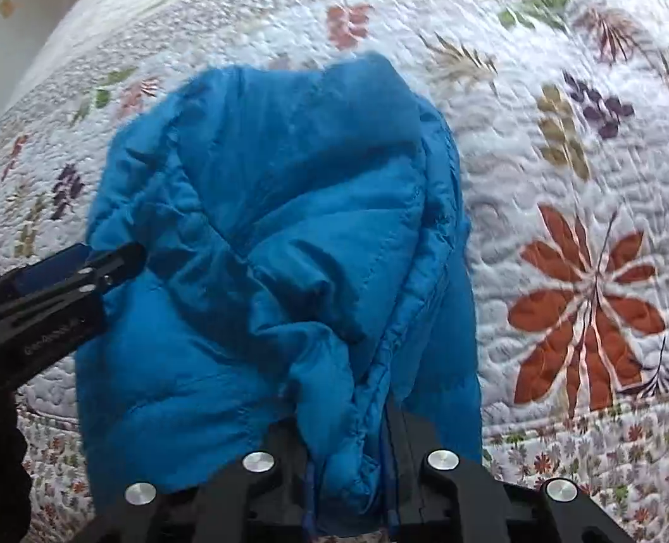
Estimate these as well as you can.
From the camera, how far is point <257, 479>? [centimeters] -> About 7.3 centimeters.
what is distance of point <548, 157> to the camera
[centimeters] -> About 25.7 centimeters.
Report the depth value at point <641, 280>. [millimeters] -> About 213 millimeters.
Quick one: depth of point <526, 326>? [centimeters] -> About 22.1 centimeters.
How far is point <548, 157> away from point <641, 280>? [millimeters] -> About 117 millimeters.
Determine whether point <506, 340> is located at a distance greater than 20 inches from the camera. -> No.
